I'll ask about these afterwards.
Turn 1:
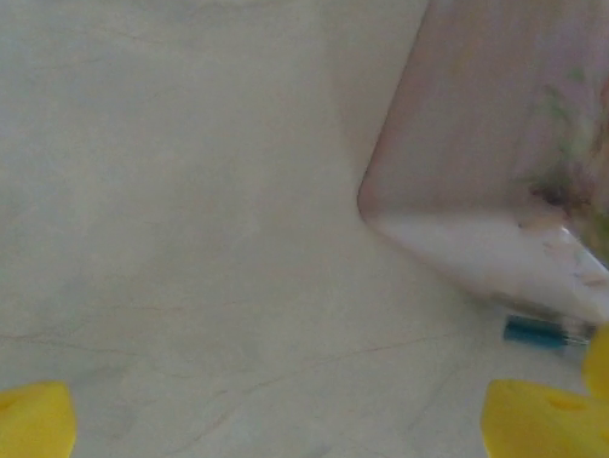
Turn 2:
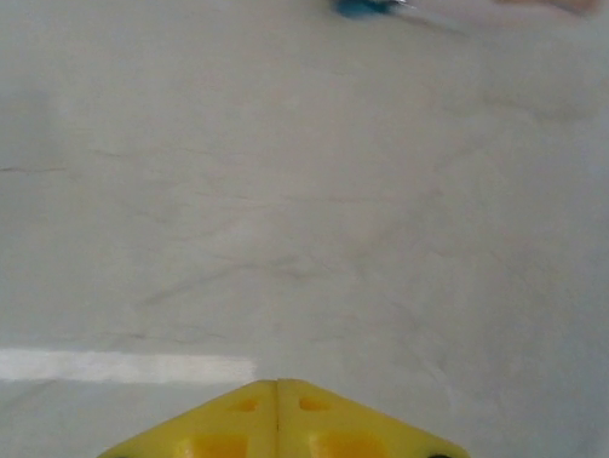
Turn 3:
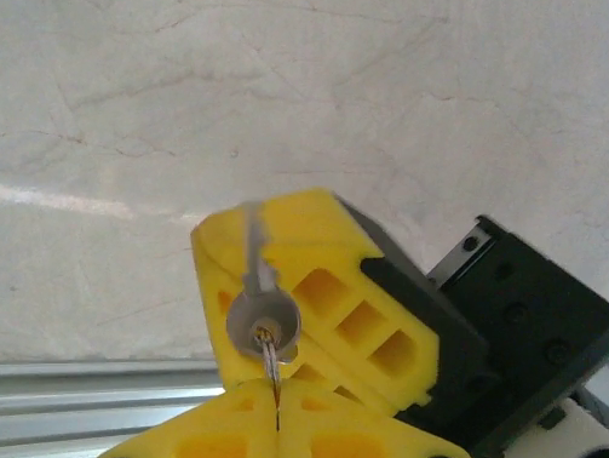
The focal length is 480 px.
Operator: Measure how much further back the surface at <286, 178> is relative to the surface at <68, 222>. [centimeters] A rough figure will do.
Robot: Around 5 cm deeper.
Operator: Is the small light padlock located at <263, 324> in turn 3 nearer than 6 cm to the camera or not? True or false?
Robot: False
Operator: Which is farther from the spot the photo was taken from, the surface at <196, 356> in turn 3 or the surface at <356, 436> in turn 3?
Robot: The surface at <196, 356> in turn 3, by depth.
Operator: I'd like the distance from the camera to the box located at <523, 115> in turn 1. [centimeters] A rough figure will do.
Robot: About 15 cm from the camera.
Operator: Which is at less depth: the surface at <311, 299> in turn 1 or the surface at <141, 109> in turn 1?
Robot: the surface at <141, 109> in turn 1
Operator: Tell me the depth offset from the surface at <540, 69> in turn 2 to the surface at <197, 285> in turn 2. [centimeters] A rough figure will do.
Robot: Approximately -12 cm.
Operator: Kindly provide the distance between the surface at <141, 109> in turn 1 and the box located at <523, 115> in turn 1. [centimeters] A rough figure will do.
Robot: Estimated: 12 cm.
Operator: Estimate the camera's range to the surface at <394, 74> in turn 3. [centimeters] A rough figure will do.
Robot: About 31 cm from the camera.
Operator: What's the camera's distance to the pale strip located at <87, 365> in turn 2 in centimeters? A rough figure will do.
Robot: About 26 cm.
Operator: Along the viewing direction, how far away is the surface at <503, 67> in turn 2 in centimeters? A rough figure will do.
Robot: 38 cm or so.
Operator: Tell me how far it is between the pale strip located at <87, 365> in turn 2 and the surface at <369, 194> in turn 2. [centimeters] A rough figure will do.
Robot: 21 cm or so.
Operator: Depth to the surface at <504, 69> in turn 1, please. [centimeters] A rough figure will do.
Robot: That's 17 cm.
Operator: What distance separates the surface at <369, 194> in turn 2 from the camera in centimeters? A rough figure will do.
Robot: Its depth is about 33 cm.
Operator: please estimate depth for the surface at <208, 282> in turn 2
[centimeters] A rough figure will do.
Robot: The depth is 28 cm.
